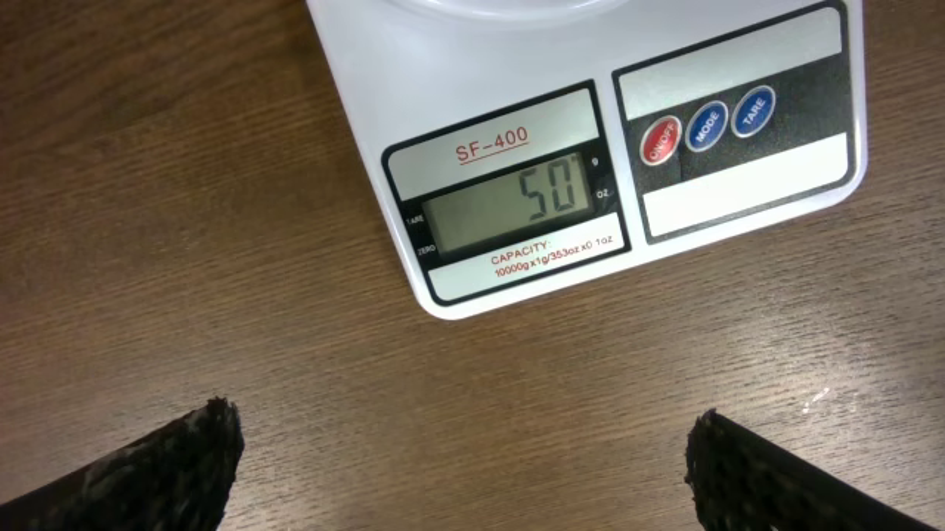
gap fingertips the scale at [740, 176] (millimetres): 121
